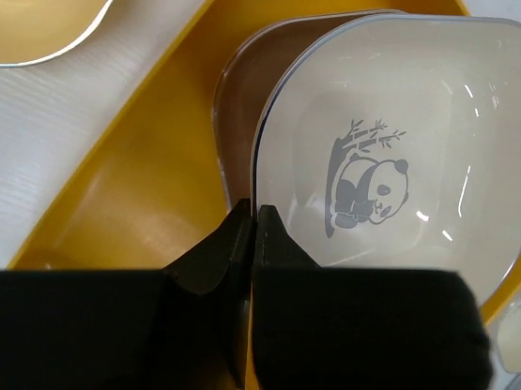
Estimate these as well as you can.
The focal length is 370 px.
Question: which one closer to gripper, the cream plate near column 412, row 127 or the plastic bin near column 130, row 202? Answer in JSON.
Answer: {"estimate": "cream plate"}

